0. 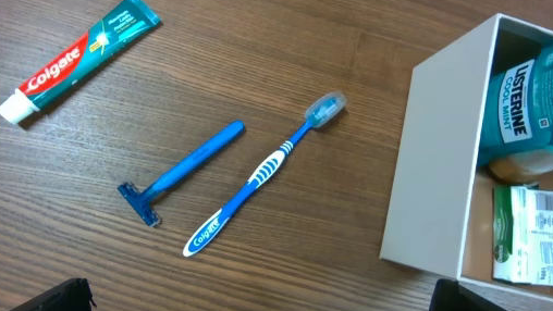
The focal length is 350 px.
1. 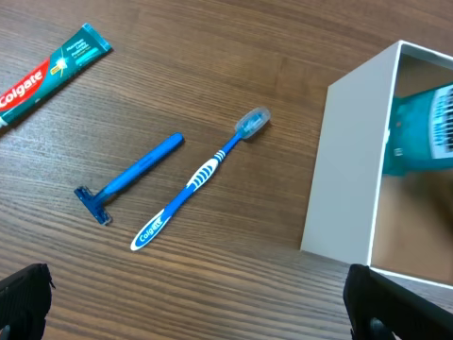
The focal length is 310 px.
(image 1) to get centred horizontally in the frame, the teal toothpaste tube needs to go right.
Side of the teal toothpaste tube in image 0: left.
